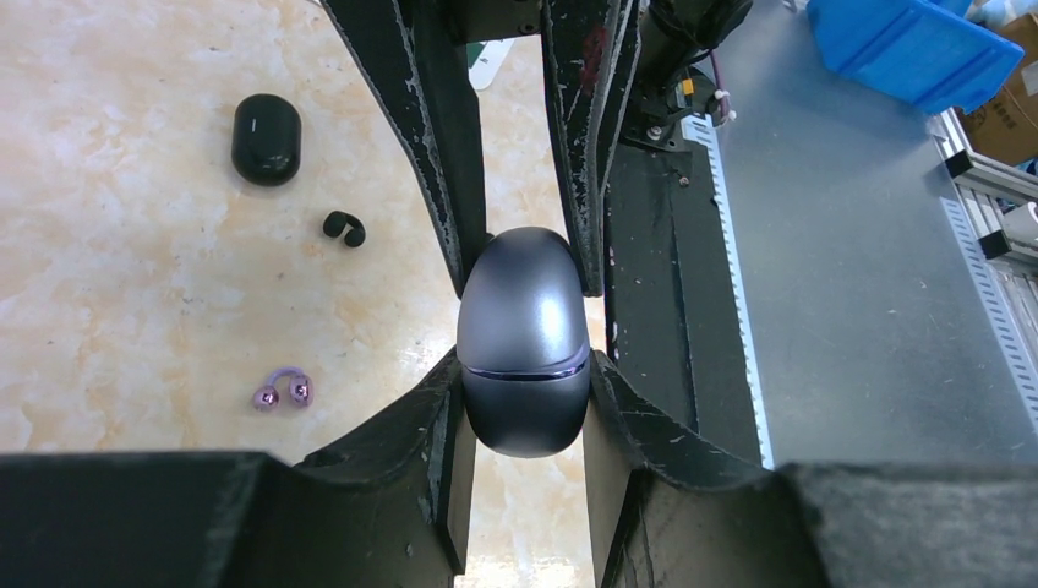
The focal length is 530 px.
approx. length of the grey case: 0.051 meters.
